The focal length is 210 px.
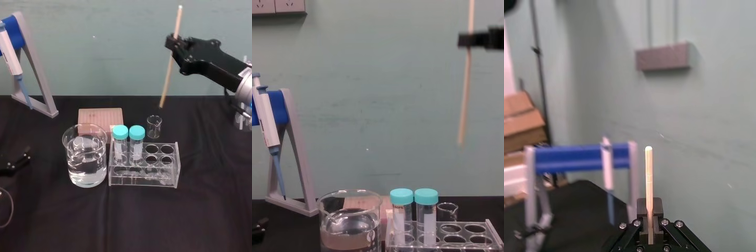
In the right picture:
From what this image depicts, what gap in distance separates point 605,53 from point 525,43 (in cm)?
128.6

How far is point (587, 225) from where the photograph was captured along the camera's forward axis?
65.1 cm

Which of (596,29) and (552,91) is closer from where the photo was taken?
(596,29)

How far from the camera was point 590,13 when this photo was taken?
116.5 cm

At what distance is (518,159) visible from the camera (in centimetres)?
168.5

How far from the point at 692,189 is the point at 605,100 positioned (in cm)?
67.0

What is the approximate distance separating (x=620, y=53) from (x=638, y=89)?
217mm

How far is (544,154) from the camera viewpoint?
1.826 ft

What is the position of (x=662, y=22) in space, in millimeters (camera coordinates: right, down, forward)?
(130, -418, 831)

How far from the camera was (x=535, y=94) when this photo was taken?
2.047 m

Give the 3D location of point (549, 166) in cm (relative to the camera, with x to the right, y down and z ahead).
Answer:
(-21.7, 10.9, 55.7)

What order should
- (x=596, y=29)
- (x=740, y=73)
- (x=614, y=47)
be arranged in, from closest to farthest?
(x=740, y=73), (x=614, y=47), (x=596, y=29)

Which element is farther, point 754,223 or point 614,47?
point 614,47

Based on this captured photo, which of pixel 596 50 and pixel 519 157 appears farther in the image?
pixel 519 157

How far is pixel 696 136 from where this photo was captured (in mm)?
800

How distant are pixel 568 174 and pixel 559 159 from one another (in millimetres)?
1321

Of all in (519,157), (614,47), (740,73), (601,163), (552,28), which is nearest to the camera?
(601,163)

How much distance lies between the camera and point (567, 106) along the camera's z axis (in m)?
1.554

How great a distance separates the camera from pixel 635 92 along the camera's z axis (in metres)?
1.009

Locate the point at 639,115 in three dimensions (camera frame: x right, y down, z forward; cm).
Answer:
(4.6, -5.2, 101.7)

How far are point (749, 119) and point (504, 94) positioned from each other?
101.27 inches

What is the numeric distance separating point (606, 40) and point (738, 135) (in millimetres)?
811

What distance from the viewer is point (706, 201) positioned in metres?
0.818
